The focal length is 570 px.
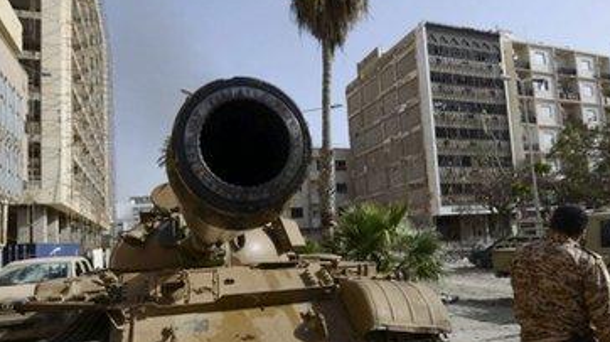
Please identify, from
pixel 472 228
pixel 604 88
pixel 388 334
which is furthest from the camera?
pixel 604 88

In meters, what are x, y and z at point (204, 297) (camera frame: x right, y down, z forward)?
(-0.70, 0.88, 3.93)

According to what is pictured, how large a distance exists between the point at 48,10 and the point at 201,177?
33520 millimetres

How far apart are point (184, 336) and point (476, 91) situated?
54.0 metres

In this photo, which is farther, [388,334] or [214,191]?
[388,334]

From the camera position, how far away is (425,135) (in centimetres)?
5161

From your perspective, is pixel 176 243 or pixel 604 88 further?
pixel 604 88

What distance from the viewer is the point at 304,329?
4015 mm

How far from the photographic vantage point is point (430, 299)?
4.37 metres

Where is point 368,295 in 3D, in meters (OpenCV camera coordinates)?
(0.45, 0.89, 4.03)

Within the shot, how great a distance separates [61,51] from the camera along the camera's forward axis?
106 ft

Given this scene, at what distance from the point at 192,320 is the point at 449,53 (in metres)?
53.4

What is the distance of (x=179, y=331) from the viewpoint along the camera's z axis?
12.2 feet

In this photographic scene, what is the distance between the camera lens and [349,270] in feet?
15.4

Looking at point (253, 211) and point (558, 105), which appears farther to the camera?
point (558, 105)

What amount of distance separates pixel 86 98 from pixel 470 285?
35.9 metres

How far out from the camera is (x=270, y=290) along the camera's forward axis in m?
4.10

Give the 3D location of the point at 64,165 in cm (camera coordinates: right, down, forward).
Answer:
(-1281, -25, 3052)

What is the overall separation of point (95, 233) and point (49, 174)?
1054 inches

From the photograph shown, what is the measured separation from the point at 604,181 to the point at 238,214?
3176cm

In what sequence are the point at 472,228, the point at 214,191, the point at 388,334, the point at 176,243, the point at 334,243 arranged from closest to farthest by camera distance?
the point at 214,191 → the point at 388,334 → the point at 176,243 → the point at 334,243 → the point at 472,228

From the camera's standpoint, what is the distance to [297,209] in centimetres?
6787

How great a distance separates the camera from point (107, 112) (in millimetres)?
66798
